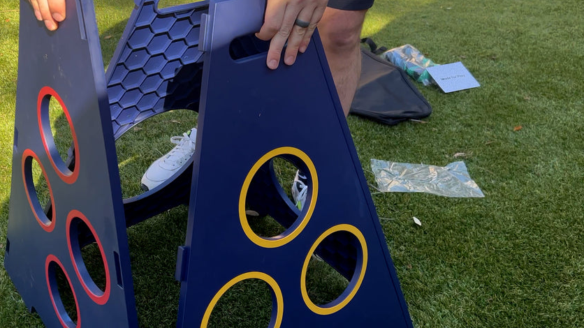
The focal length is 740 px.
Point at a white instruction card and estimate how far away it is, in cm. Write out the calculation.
Pixel: (453, 77)
Edges: (427, 71), (478, 83)
Size in pixels = sqrt((478 - 427)**2 + (83 - 71)**2) = 52 px
Real size ~ 14.2 cm
Depth = focal length * real size / size in pixels = 740 * 14.2 / 52 = 202.1 cm
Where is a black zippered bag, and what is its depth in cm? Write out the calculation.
Pixel: (385, 91)
Edges: (361, 40), (409, 119)
Size in pixels = sqrt((409 - 361)**2 + (119 - 40)**2) = 92 px
Real size ~ 23.3 cm
Depth = focal length * real size / size in pixels = 740 * 23.3 / 92 = 187.4 cm
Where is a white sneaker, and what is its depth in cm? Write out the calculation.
Pixel: (170, 160)
Edges: (143, 189), (195, 128)
Size in pixels = sqrt((195 - 143)**2 + (189 - 128)**2) = 80 px
Real size ~ 16.8 cm
Depth = focal length * real size / size in pixels = 740 * 16.8 / 80 = 155.4 cm
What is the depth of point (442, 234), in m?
1.460
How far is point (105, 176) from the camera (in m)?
0.996
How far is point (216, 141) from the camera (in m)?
0.992
